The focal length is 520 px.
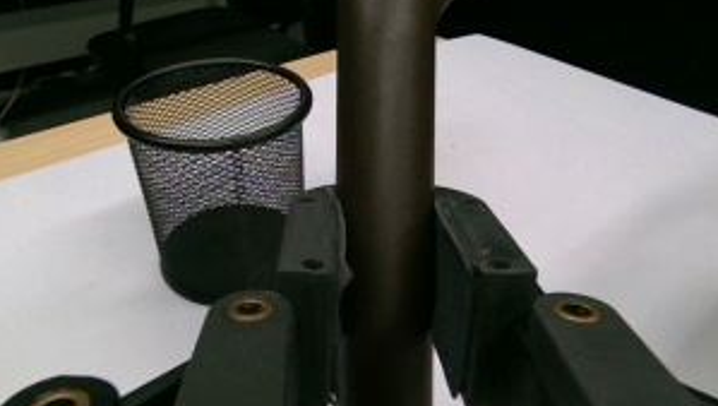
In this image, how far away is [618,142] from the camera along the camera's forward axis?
0.423 metres

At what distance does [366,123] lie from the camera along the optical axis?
3.47 inches

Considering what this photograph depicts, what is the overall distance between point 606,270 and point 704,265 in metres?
0.062

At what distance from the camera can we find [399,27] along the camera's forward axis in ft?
0.292

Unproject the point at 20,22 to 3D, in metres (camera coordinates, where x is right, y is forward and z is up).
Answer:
(-0.909, 1.400, 0.483)

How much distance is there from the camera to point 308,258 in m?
0.074

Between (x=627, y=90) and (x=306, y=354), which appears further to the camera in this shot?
(x=627, y=90)

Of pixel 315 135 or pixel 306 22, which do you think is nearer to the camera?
pixel 315 135

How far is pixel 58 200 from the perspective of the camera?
1.101 feet

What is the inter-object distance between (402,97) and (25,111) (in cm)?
200.3

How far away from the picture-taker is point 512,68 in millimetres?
538

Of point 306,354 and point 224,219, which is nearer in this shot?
point 306,354

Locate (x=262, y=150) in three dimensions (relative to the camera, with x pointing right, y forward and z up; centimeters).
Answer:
(-4.1, 22.4, 2.2)

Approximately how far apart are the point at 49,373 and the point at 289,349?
22.2 centimetres

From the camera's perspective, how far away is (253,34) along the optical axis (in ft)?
3.941

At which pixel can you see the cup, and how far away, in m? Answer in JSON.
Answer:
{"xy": [214, 174], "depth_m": 0.220}

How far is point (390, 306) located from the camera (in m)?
0.089

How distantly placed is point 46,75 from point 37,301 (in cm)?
197.0

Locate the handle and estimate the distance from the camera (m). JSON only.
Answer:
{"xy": [385, 186], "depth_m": 0.088}
